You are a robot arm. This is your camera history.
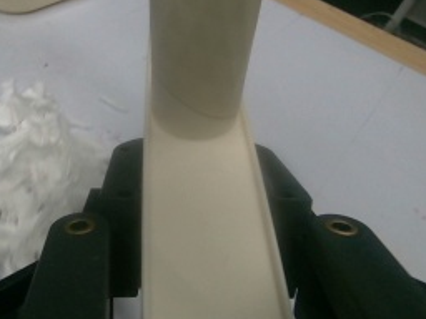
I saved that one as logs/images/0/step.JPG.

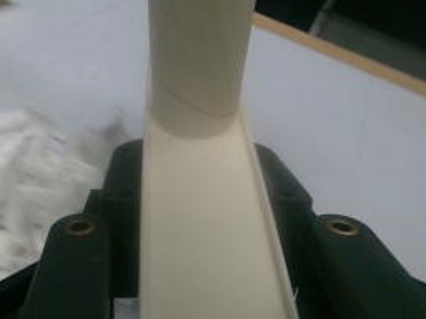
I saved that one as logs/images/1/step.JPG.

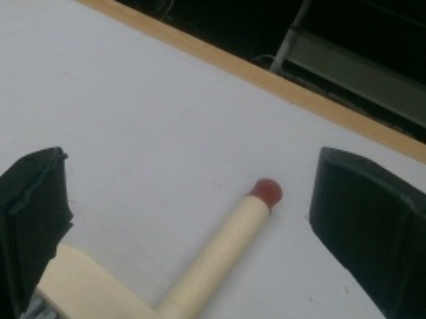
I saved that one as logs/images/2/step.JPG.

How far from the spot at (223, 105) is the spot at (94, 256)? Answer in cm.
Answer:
They're about 22.2 cm apart.
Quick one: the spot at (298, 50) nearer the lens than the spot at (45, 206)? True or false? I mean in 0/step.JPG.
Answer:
False.
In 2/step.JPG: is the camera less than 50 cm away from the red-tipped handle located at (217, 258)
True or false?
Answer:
True.
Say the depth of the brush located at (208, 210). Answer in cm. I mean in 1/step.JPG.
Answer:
8.1 cm or so.
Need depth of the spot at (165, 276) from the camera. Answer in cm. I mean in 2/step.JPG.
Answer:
About 21.6 cm from the camera.
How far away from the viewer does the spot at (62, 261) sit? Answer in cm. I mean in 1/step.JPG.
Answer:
Around 5.9 cm.
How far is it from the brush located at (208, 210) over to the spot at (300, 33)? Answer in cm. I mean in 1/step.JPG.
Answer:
I'd say 42.3 cm.
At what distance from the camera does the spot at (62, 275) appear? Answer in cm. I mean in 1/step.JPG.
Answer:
I'd estimate 5.7 cm.
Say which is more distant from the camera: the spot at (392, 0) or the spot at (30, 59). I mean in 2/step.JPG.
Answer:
It's the spot at (392, 0).
